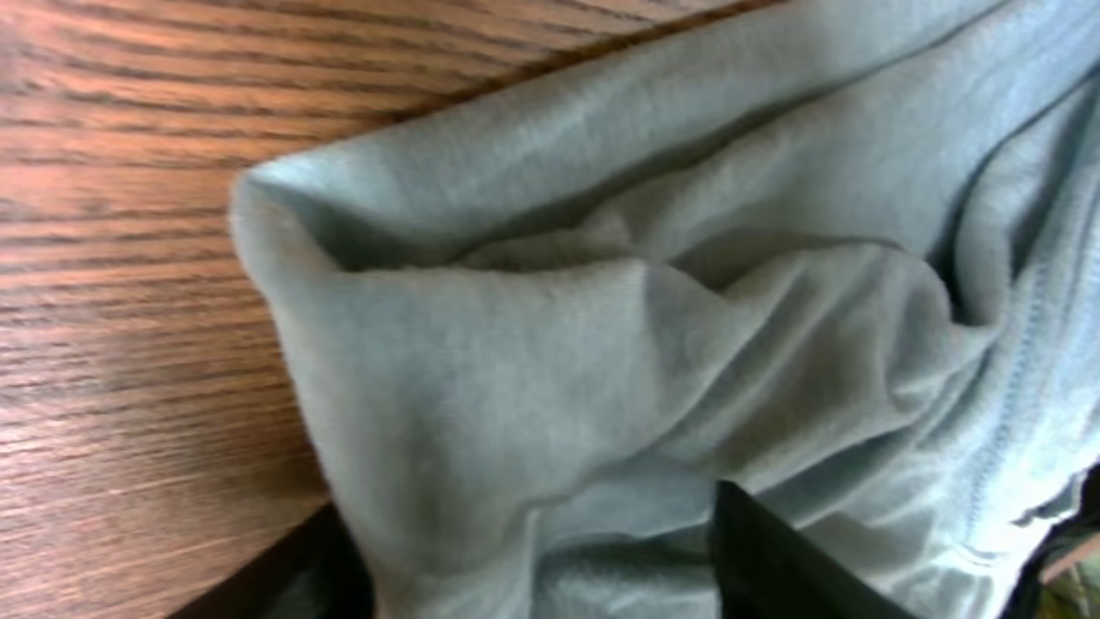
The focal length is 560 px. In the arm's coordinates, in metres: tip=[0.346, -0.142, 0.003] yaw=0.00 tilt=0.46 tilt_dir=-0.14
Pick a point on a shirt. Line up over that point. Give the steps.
Shirt: at (568, 344)
Where the gripper would land: (545, 508)
Error right in the image ≈ 0.002 m
Error up in the image ≈ 0.035 m
Image right, in the arm's axes = (cos(yaw), sin(yaw)) = (cos(0.00), sin(0.00)) = (1.000, 0.000)
Image up, in the arm's axes = (-sin(yaw), cos(yaw)) = (0.000, 1.000)
Move = error right × image right + error up × image up = 0.002 × (1.000, 0.000) + 0.035 × (0.000, 1.000) = (0.002, 0.035) m
Goal = tip + move = (0.346, -0.142) + (0.002, 0.035) = (0.348, -0.107) m
Distance to move = √(0.002² + 0.035²) = 0.035 m
Lined up already (within 0.02 m)? 0.035 ≥ 0.02, so no
